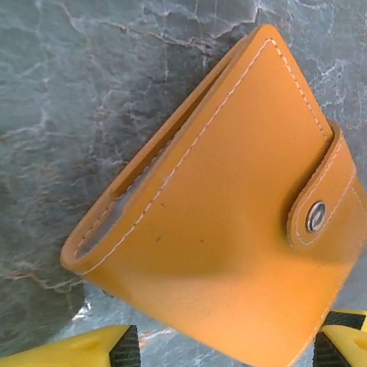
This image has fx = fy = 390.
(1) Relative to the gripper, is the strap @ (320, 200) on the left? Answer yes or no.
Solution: no
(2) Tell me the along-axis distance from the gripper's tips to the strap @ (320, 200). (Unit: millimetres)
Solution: 38 millimetres
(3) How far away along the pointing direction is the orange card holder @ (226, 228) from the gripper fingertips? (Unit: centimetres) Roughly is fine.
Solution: 2 centimetres
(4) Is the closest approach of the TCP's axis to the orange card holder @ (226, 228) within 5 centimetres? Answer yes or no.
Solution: yes
